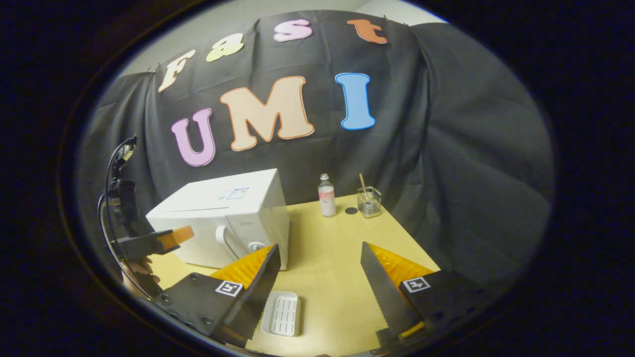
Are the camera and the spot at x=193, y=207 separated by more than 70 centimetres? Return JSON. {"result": false}
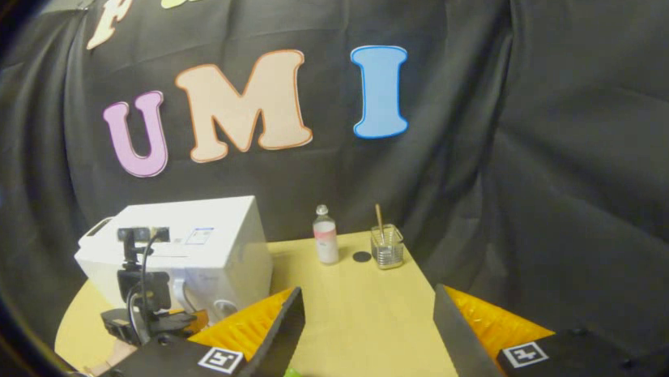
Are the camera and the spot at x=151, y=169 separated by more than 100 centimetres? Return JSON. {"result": false}
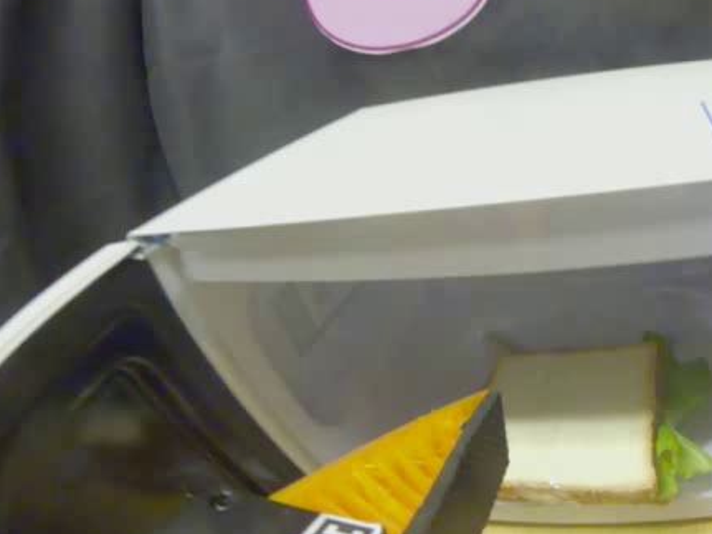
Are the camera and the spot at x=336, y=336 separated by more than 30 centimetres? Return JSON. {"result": true}
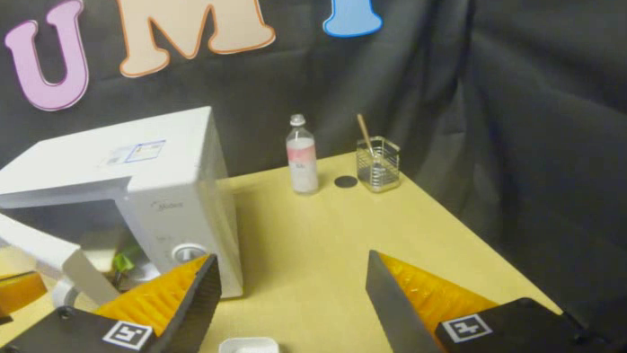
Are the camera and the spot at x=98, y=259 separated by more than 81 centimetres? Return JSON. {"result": false}
